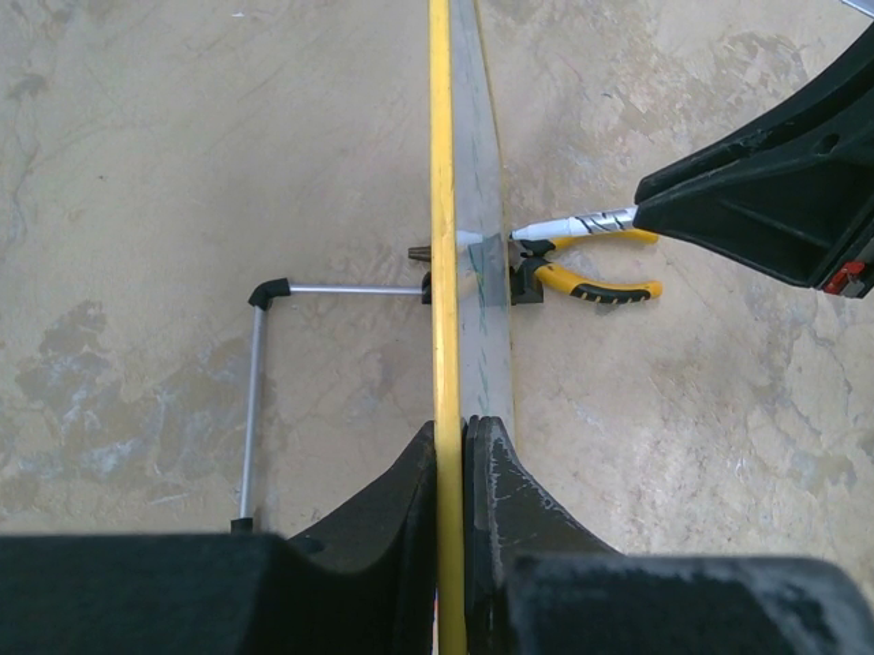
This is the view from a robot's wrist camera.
Which horizontal side of the marker at (601,221) does the robot's hand occupy in the photo? Answer: left
Would a 300 mm advance of the gripper leave its fingertips short of the spot where they're even with the marker at (601,221)? Answer: No.
The grey metal rod at (260,314) needs to end up where the marker at (601,221) is; how far left/right, up/down and forward/back should it go by the camera's axes? (in millimetres) Positive means left and up and forward. Answer: (-187, 41, -69)
